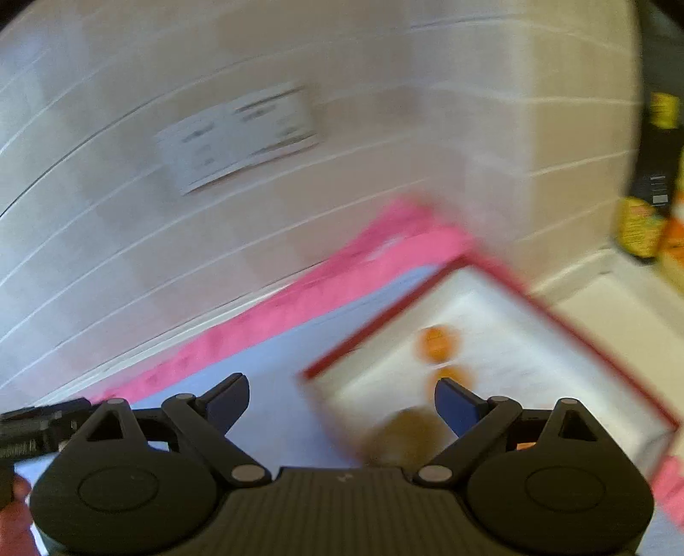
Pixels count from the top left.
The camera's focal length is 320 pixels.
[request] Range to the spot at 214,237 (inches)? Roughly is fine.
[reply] 15 inches
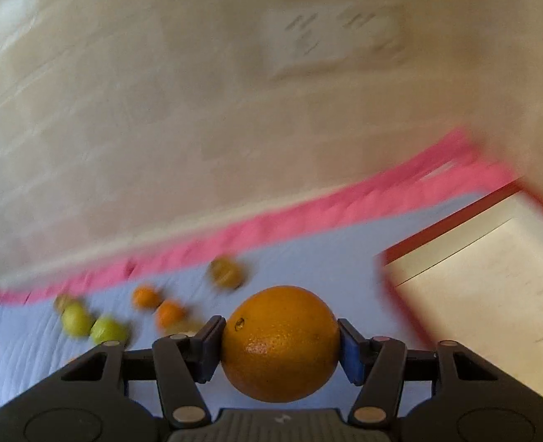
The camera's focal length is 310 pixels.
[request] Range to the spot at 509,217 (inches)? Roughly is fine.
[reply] 12 inches
